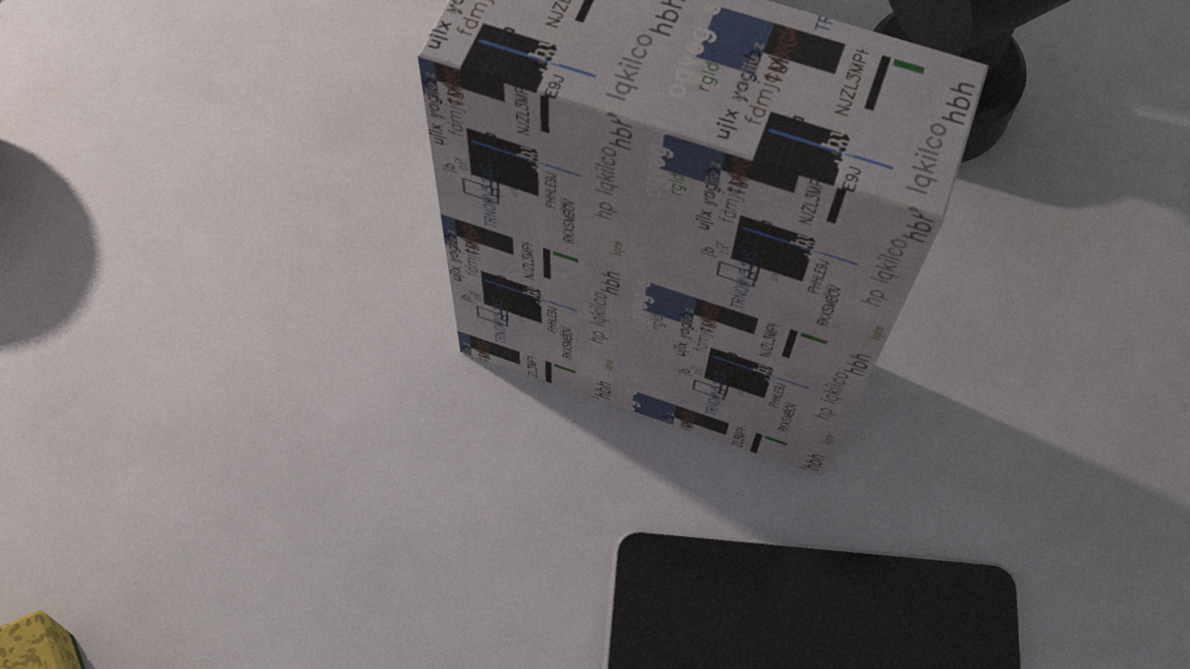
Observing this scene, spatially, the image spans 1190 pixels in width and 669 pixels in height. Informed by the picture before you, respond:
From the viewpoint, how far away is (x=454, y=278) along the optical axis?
1.700 ft

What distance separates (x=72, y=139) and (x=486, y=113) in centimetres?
29.3

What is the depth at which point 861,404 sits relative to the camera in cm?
57.0

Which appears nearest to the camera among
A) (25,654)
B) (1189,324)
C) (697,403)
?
(25,654)

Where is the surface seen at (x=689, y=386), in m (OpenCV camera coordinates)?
(0.037, 0.020, 0.526)

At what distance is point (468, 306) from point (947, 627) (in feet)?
0.730

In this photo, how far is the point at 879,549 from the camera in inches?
21.32

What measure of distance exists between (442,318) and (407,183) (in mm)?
71

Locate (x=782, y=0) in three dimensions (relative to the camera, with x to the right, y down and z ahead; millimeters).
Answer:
(92, -164, 669)

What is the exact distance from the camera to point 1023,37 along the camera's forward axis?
0.662m

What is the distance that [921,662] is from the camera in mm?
513

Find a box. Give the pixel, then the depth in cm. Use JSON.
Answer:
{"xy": [690, 202], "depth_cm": 41.6}

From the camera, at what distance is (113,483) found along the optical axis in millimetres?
546

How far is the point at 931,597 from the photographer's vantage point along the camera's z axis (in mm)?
525

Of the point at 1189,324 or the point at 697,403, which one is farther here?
the point at 1189,324

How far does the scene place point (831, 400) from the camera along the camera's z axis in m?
0.495

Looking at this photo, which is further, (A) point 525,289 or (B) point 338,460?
(B) point 338,460

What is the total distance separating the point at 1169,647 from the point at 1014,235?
0.619ft
